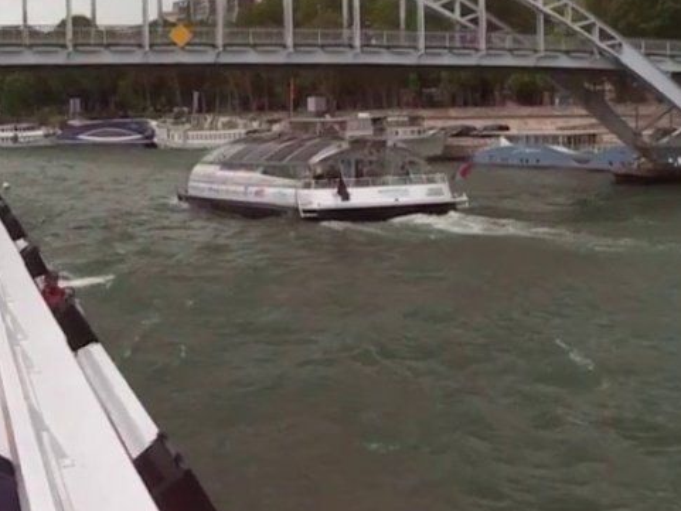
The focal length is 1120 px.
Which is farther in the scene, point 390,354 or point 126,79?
point 126,79

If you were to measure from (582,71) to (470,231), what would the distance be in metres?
15.9

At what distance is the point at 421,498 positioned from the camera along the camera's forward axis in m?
8.73

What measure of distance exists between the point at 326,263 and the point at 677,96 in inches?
860

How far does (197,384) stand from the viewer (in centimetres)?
1194

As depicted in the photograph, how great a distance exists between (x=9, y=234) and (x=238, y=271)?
919 cm

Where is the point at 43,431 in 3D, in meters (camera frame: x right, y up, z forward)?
(-0.99, -0.59, 3.68)

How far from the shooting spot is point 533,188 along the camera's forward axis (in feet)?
129

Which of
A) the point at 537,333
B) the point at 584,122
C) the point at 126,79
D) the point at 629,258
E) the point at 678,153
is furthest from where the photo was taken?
the point at 126,79

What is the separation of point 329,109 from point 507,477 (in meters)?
64.8

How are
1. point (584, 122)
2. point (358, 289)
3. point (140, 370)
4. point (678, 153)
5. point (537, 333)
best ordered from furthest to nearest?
1. point (584, 122)
2. point (678, 153)
3. point (358, 289)
4. point (537, 333)
5. point (140, 370)

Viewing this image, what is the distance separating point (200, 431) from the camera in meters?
10.2

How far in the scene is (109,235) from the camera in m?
25.2

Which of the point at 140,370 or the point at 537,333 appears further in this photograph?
the point at 537,333

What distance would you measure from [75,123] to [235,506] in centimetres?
6391

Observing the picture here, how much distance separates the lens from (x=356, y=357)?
1350 centimetres

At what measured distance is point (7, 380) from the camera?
421 cm

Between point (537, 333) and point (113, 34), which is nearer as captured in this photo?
point (537, 333)

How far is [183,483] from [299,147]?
28.2m

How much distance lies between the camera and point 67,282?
17495mm

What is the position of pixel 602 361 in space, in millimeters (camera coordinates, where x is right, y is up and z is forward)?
(2955, -1201, 13300)

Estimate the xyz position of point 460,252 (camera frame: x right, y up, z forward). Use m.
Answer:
(2.36, 0.07, 22.81)

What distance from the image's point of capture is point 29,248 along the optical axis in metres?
10.1
